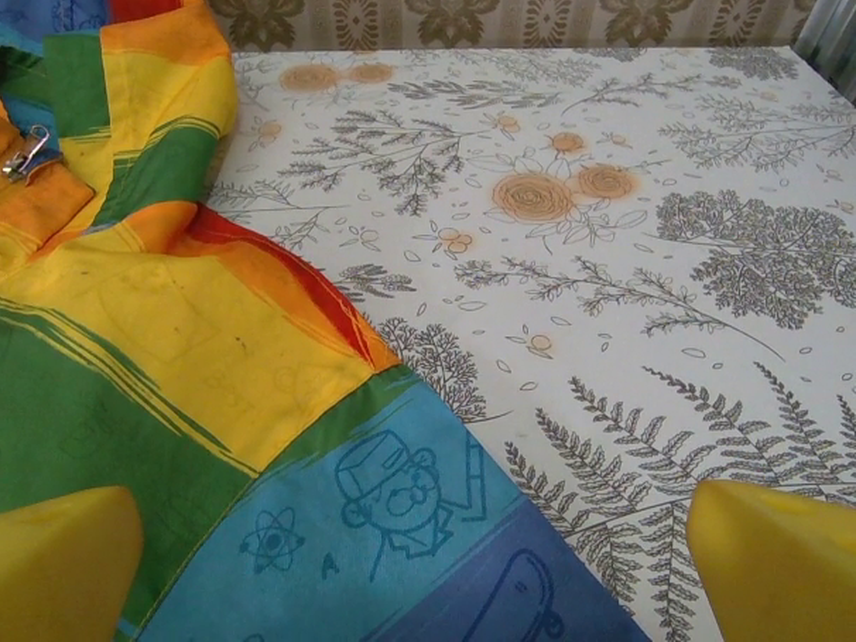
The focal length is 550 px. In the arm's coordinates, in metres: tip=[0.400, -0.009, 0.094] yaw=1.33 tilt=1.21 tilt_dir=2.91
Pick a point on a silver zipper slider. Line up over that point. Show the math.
Silver zipper slider: pixel (16, 168)
Going straight down, the gripper lands at: (417, 630)
Gap right in the picture ~ -0.180 m
Gap up in the picture ~ 0.179 m
Picture right, in the arm's axes = (cos(yaw), sin(yaw)) = (cos(1.33), sin(1.33)) = (0.238, 0.971)
Picture up, in the arm's axes = (-sin(yaw), cos(yaw)) = (-0.971, 0.238)
Move = gap right * picture right + gap up * picture up = -0.180 * (0.238, 0.971) + 0.179 * (-0.971, 0.238) = (-0.217, -0.132) m
New position = tip + move = (0.400, -0.009) + (-0.217, -0.132) = (0.183, -0.141) m
Distance to move = sqrt((-0.217)**2 + (-0.132)**2) = 0.254 m
Already lined up (within 0.02 m)? 0.254 >= 0.02, so no
